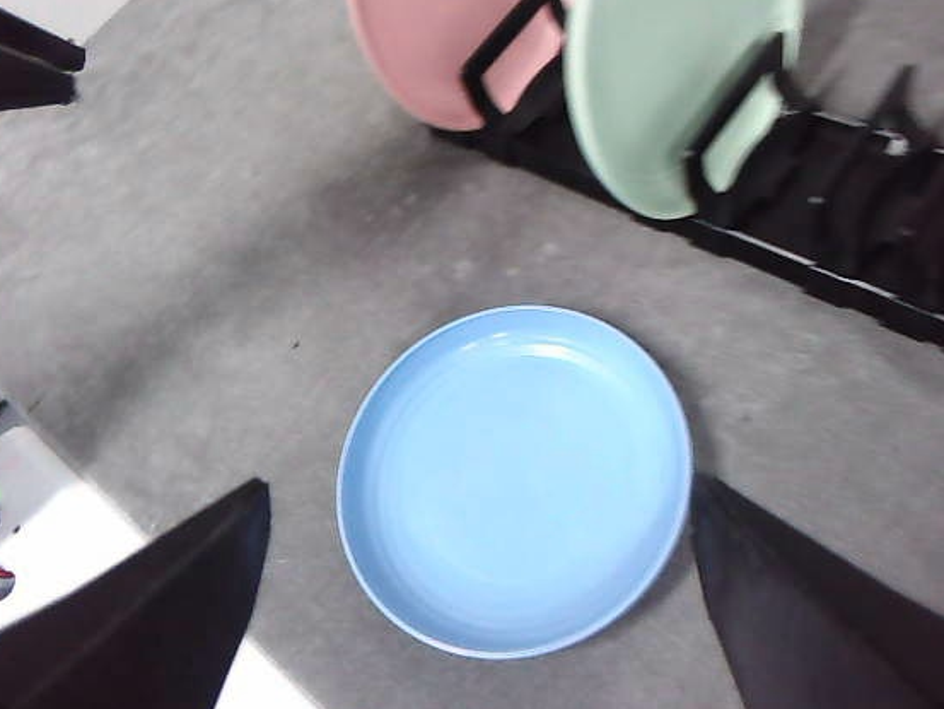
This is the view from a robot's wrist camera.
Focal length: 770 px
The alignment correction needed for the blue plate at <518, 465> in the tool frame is 2.2 cm to the right and 16.5 cm down.
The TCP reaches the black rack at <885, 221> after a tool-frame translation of 22.6 cm to the right, 3.4 cm down and 31.8 cm forward.
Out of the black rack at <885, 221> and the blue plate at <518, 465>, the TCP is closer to the blue plate.
